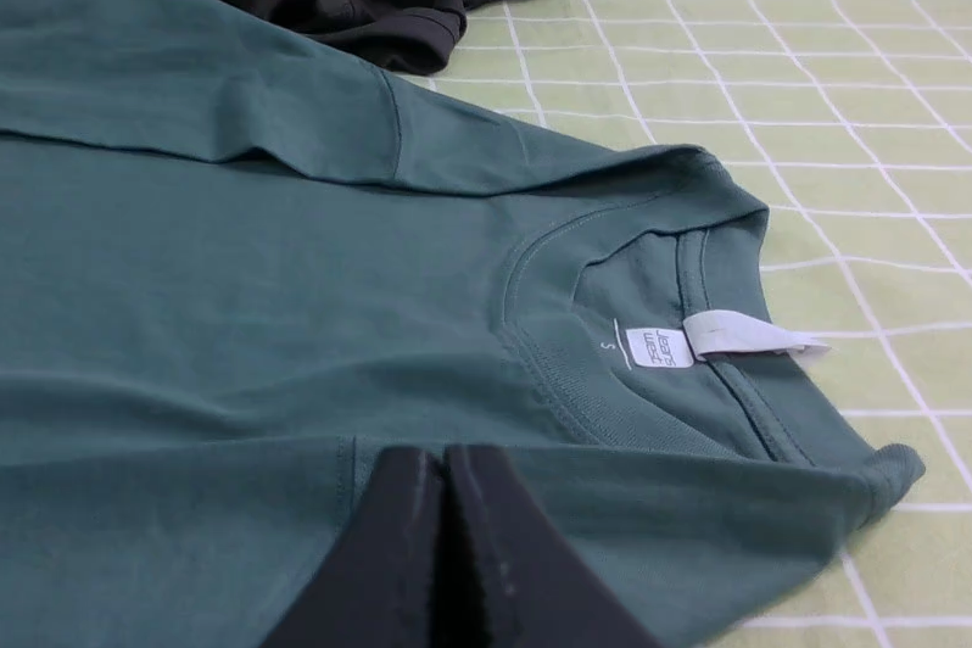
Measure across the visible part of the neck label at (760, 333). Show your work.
True size ~ 4.3 cm
Edge pixels: (684, 332), (809, 335)
Size in pixels = sqrt((809 - 684)**2 + (335 - 332)**2) = 125 px
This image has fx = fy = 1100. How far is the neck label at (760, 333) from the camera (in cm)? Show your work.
Depth = focal length * true size / size in pixels = 1100 * 4.3 / 125 = 37.8 cm
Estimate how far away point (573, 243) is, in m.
0.42
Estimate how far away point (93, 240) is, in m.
0.41
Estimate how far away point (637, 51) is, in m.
0.59
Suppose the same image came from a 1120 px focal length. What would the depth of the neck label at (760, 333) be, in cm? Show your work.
Depth = focal length * true size / size in pixels = 1120 * 4.3 / 125 = 38.5 cm
